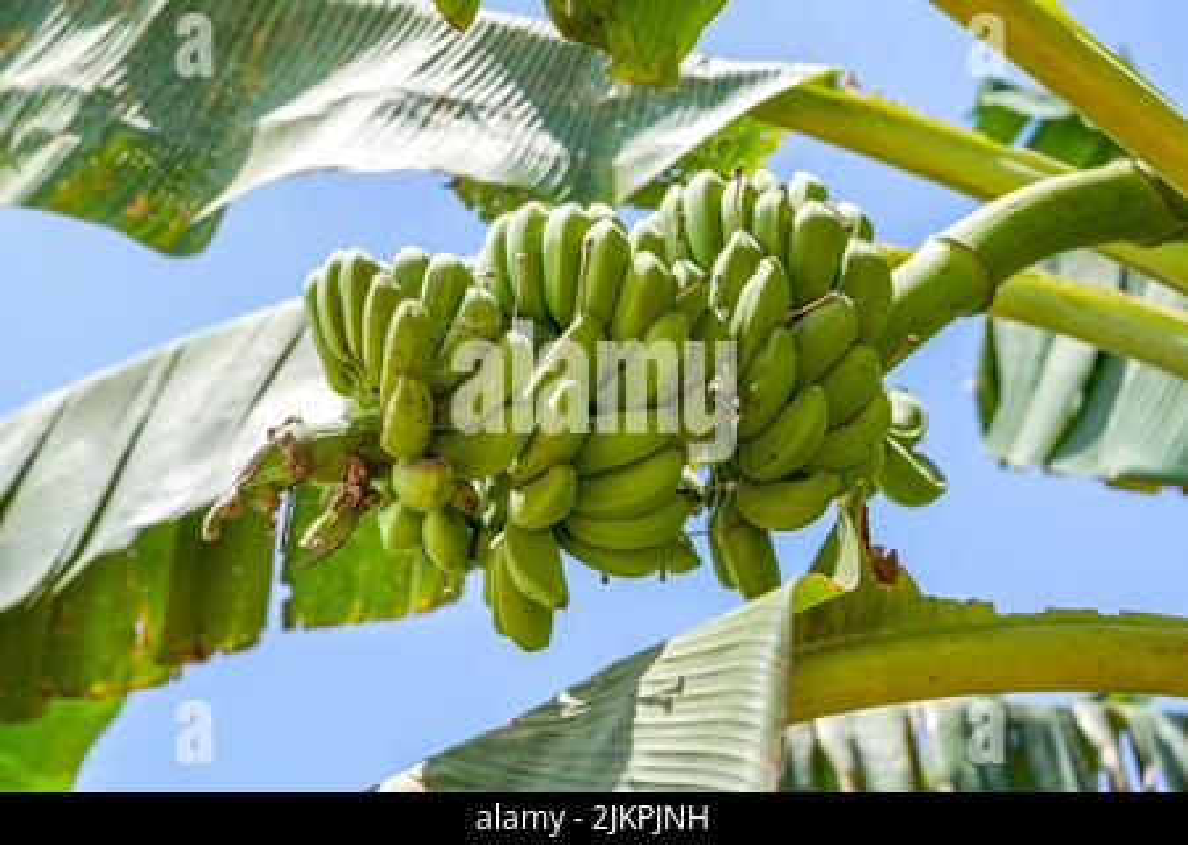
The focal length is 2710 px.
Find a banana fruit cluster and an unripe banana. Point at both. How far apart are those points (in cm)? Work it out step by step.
Banana fruit cluster: pixel (619, 389), depth ≈ 194.1 cm
Unripe banana: pixel (634, 558), depth ≈ 201.4 cm
Gap across the image ≈ 12.5 cm
Depth gap = 201.4 - 194.1 = 7.3 cm
Total distance = √(gap across the image² + depth gap²) = √(12.5² + 7.3²) = 14.5 cm
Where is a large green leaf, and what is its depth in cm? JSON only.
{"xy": [645, 716], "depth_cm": 179.2}
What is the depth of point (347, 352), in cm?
198.8
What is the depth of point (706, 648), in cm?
182.9
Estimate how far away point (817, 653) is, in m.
2.005
